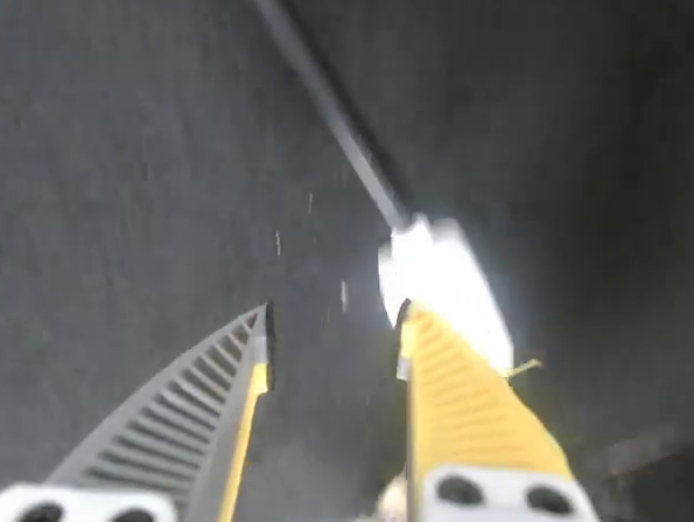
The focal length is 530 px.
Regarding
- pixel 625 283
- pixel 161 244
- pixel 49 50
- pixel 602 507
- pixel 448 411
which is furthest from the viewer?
pixel 602 507

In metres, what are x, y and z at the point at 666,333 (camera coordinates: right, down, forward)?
(0.117, 0.026, 0.201)

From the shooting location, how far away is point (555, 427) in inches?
8.80

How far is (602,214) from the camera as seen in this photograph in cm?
17.3

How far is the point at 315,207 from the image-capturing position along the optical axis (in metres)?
0.164

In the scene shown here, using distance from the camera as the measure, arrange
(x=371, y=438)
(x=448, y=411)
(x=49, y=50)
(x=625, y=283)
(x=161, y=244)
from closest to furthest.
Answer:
(x=448, y=411), (x=49, y=50), (x=161, y=244), (x=625, y=283), (x=371, y=438)

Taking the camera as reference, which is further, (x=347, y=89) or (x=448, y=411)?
(x=347, y=89)

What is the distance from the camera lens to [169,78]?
141mm

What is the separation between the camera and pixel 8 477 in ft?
0.706

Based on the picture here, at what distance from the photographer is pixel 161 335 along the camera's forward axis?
184mm

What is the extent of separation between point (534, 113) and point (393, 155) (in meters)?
0.042

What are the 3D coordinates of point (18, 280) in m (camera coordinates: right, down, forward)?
(-0.106, 0.006, 0.169)

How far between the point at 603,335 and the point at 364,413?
0.094 metres

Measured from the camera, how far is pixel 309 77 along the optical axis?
14.4 centimetres

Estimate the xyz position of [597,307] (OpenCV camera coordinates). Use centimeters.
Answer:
(8.8, 1.6, 19.2)

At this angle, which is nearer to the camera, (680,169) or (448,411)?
(448,411)

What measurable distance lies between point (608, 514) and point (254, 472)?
16.7 centimetres

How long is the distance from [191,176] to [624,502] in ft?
0.792

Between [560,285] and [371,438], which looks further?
[371,438]

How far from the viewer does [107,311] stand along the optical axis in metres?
0.177

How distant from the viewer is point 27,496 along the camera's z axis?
0.227ft

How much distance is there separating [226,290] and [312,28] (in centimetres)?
8.7

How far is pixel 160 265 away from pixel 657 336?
17.9cm
